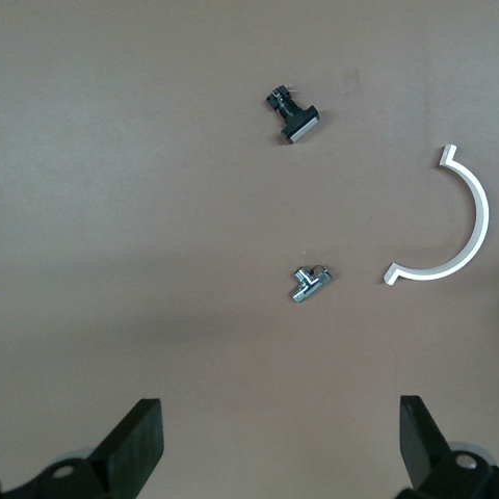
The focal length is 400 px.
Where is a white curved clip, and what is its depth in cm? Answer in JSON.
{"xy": [396, 270], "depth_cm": 52.9}
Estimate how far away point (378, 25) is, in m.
0.486
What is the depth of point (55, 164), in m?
0.516
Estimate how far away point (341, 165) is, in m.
0.518
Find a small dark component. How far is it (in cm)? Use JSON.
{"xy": [299, 120], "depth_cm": 47.8}
